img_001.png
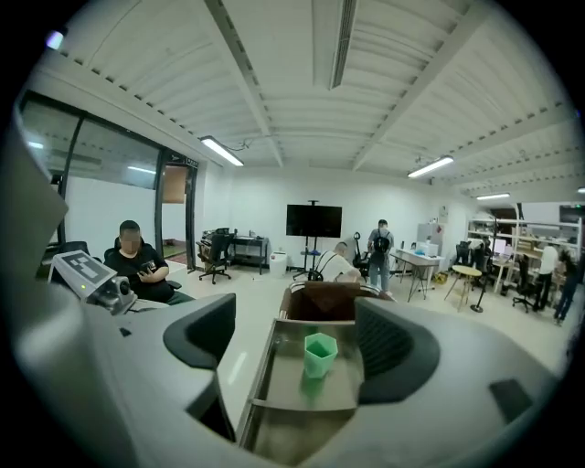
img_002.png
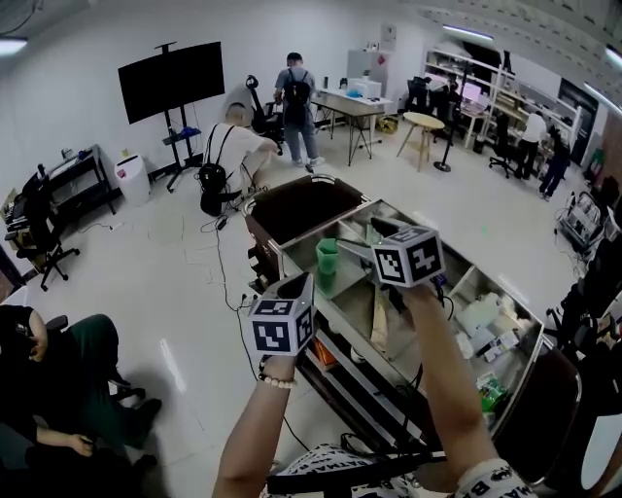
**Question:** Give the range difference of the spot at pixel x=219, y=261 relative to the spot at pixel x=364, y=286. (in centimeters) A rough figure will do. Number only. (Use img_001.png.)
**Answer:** 191

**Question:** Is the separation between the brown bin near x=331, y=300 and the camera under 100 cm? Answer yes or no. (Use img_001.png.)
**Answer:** yes

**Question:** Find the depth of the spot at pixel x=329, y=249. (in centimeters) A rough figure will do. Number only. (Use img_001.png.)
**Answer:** 318

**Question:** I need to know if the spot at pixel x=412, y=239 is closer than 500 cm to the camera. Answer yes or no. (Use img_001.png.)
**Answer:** yes

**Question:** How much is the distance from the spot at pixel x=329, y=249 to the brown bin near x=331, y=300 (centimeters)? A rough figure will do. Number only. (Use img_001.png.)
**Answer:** 265

